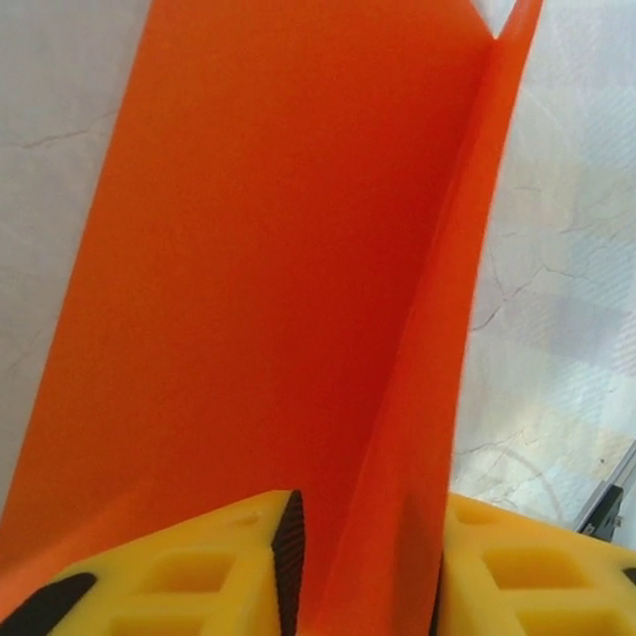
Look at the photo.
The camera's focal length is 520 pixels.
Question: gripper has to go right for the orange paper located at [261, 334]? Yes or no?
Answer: no

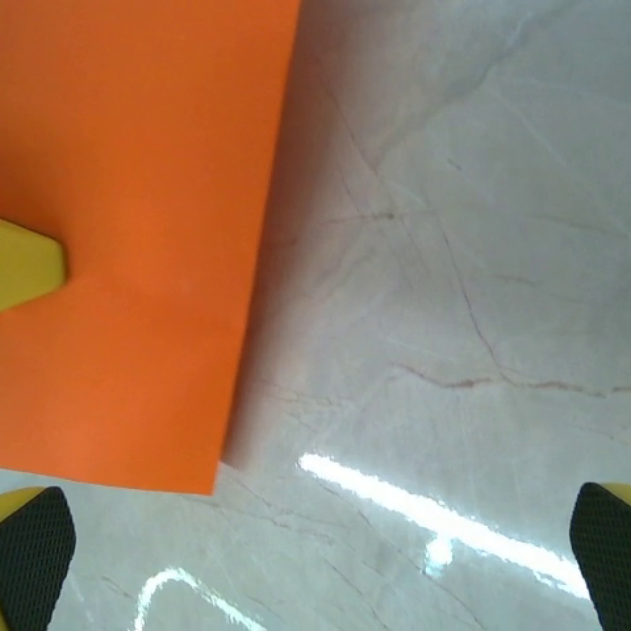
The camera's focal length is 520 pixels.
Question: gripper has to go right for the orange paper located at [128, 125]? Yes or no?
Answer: no

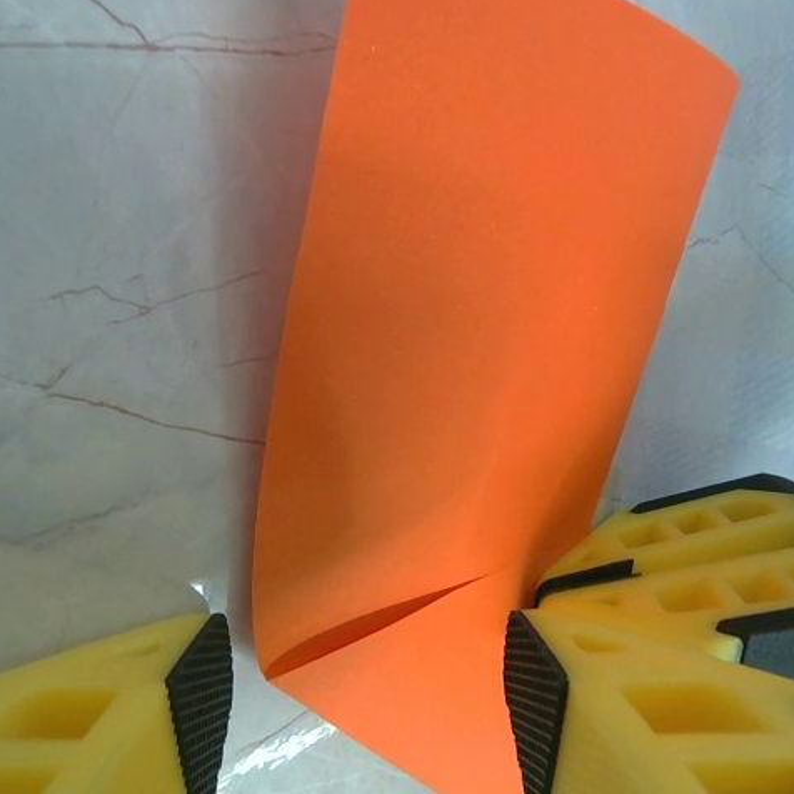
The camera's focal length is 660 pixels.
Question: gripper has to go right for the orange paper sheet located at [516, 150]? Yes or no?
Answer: yes

